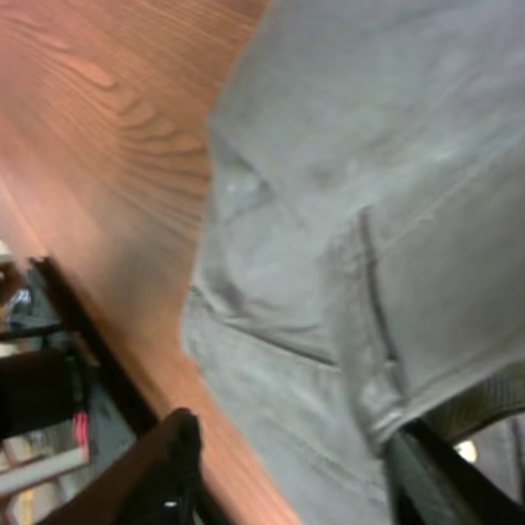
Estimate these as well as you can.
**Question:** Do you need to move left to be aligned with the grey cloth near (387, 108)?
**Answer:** Nope.

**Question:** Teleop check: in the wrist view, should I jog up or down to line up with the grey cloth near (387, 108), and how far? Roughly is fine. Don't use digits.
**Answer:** Up by five centimetres.

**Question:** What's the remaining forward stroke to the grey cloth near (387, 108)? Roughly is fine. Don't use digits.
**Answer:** Fifteen centimetres.

